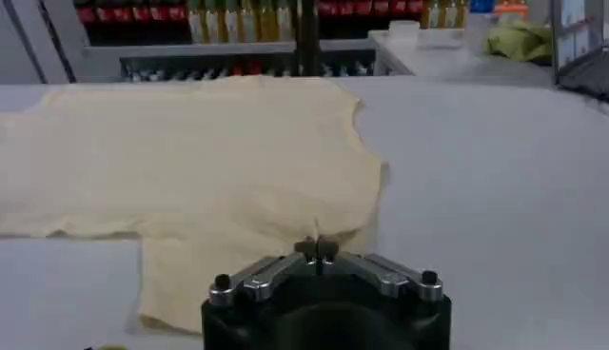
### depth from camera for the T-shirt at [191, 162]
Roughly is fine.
38 centimetres

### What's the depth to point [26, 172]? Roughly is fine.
37 centimetres

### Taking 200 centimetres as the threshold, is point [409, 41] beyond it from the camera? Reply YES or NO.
NO

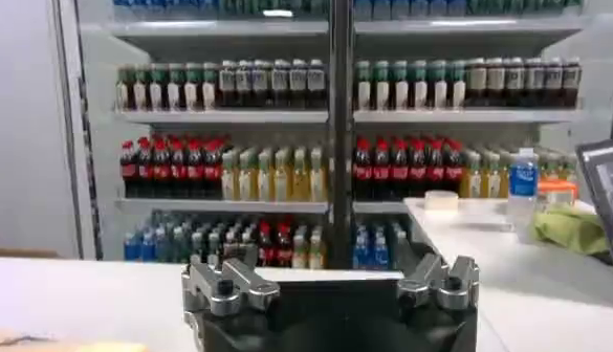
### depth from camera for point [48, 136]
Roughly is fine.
211 centimetres

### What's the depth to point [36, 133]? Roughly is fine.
212 centimetres

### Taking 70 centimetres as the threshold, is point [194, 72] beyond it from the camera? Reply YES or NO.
YES

